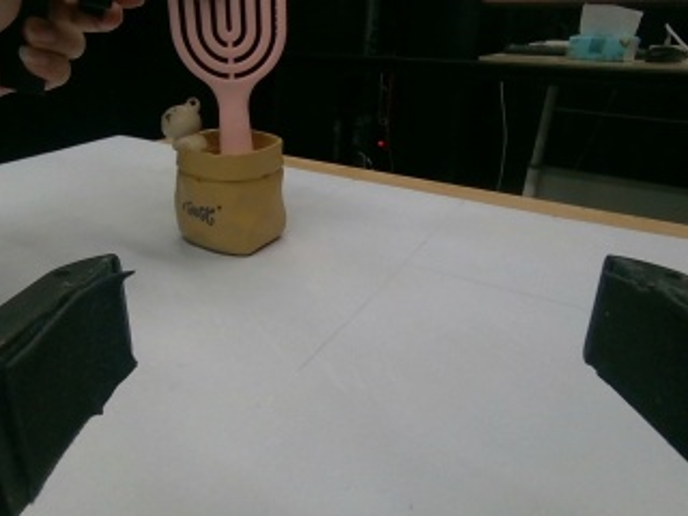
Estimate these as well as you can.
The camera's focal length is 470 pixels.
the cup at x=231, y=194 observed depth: 31.5 centimetres
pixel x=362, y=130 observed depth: 205.0 centimetres
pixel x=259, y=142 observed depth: 35.3 centimetres
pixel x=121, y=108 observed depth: 114.8 centimetres
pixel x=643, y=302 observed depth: 7.9 centimetres
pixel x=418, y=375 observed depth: 23.1 centimetres
